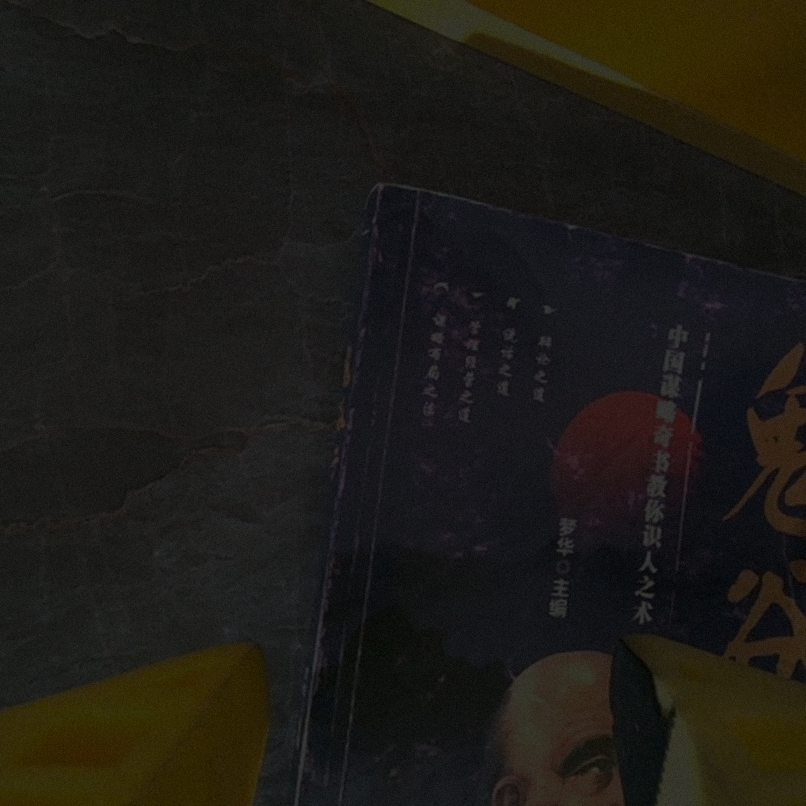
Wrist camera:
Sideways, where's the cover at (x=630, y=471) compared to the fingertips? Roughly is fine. 42mm right
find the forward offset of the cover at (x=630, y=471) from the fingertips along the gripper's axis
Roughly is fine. approximately 63mm
